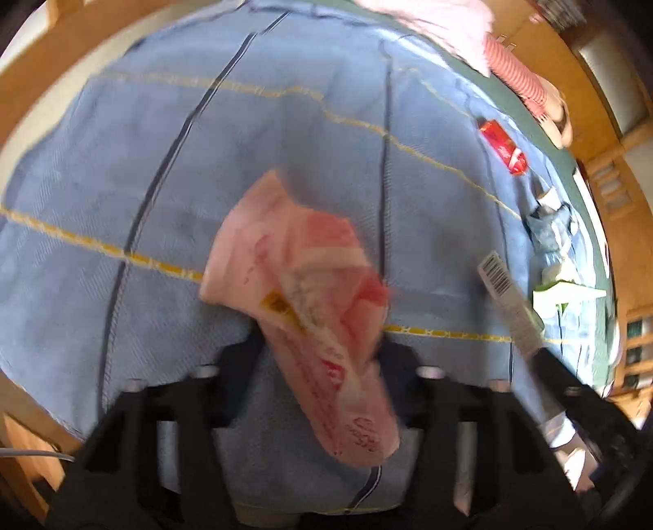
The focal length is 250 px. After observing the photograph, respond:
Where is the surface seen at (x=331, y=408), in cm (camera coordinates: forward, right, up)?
(8.4, 0.6, -5.6)

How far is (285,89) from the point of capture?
17.7 cm

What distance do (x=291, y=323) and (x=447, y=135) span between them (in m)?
0.273

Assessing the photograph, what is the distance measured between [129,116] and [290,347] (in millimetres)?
204

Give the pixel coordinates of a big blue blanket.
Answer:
(171, 171)

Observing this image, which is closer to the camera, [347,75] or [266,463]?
[266,463]

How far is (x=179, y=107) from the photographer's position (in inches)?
5.70

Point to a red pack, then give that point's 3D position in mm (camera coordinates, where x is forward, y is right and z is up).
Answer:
(503,147), at (263, 275, 169)

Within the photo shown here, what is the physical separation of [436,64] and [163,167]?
0.477m

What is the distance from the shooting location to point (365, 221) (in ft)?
0.530

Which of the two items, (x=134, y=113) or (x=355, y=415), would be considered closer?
(x=355, y=415)

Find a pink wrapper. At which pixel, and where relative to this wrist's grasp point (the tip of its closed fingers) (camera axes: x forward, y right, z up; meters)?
(309, 301), offset (-0.043, -0.002, 0.021)

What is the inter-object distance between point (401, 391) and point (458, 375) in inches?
4.57

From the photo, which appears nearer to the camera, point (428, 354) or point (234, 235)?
point (234, 235)

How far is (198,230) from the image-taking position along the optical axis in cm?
12.8

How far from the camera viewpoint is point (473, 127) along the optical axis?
0.270 metres

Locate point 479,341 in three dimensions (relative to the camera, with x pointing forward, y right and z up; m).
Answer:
(0.168, 0.135, -0.065)

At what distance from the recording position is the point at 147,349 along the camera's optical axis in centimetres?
10.3

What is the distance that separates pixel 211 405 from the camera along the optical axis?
65 millimetres

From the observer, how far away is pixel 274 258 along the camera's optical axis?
0.308 ft
